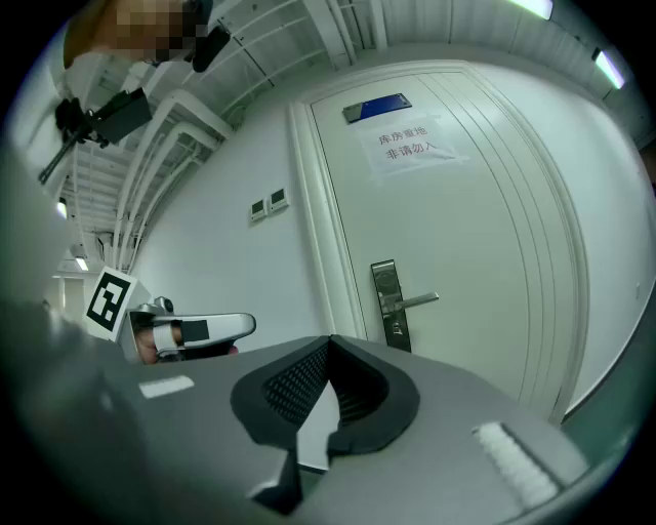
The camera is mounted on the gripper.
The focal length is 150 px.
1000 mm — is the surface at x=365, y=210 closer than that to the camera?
yep
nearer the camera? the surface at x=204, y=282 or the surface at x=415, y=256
the surface at x=415, y=256
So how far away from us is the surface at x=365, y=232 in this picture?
466 mm
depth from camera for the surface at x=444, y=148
374 mm
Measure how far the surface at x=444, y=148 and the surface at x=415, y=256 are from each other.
386 mm
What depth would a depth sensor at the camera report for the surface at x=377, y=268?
441 mm
